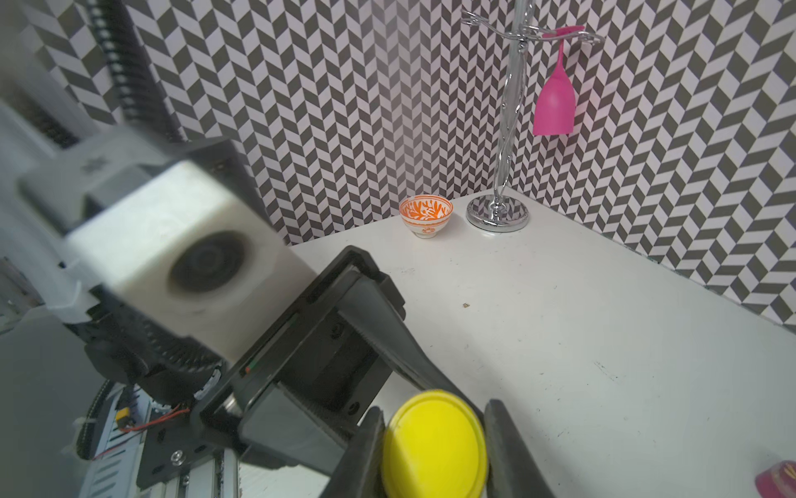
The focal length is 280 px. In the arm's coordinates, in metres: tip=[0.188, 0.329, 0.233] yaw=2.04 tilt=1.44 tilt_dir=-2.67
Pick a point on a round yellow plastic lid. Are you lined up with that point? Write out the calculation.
Round yellow plastic lid: pixel (432, 444)
Spot straight below the gripper: (422, 418)
Gap right in the picture: about 0.003 m
Gap up in the picture: about -0.009 m
Picture right, in the arm's axes = (cos(yaw), sin(yaw)) = (cos(2.04), sin(2.04)) = (-0.452, 0.892)
Picture up, in the arm's axes = (-sin(yaw), cos(yaw)) = (-0.892, -0.452)
Move = gap right * picture right + gap up * picture up = 0.003 * (-0.452, 0.892) + (-0.009) * (-0.892, -0.452) = (0.007, 0.007) m
Target = tip + move = (0.188, 0.329) + (0.007, 0.007) = (0.195, 0.336) m
Length of the move = sqrt(0.007^2 + 0.007^2) = 0.010 m
Lined up (within 0.02 m)? 0.010 < 0.02, so yes
